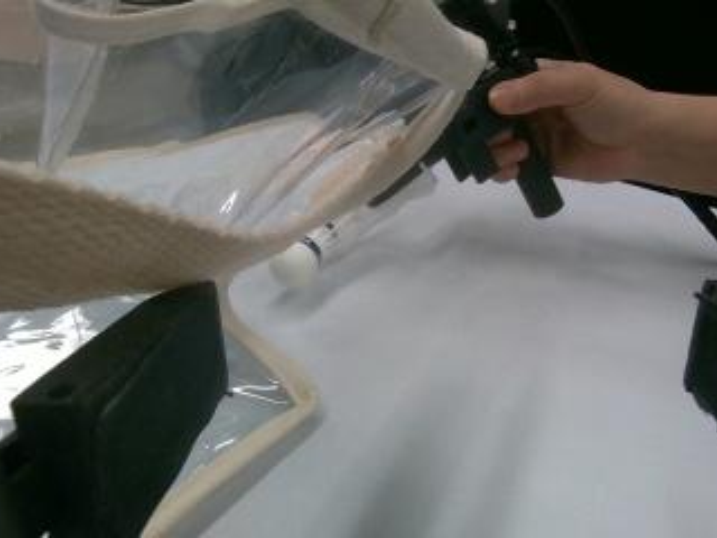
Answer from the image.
Q: Is it the case that the spot at pixel column 213, row 453 is closer to the camera than the spot at pixel column 364, row 285?
A: Yes
Q: Give me the range from the camera to the spot at pixel column 326, row 326. Give it in metres.
A: 0.259 metres
Q: Which of the spot at pixel column 534, row 337 and the spot at pixel column 482, row 173 is at the front, depth-wise?
A: The spot at pixel column 534, row 337
Q: How far does the camera sit from the spot at pixel column 603, row 353? Give it in metres.
A: 0.259 metres
